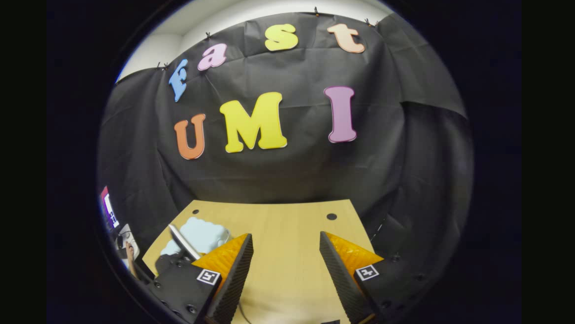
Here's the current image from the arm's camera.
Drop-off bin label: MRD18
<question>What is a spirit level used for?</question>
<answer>It checks whether a surface is perfectly horizontal or vertical.</answer>
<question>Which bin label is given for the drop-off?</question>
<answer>MRD18</answer>
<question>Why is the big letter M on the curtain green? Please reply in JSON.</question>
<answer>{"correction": "The letter M is yellow, not green."}</answer>
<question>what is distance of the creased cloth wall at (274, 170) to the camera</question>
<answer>About 0.888 m</answer>
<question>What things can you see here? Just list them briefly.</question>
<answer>Gripper fingers, table, coloured letters, dark cloth, pale blue item</answer>
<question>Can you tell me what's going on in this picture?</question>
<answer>A fisheye view shows two gripper fingers over a wooden table, with colourful letters on a dark cloth behind it.</answer>
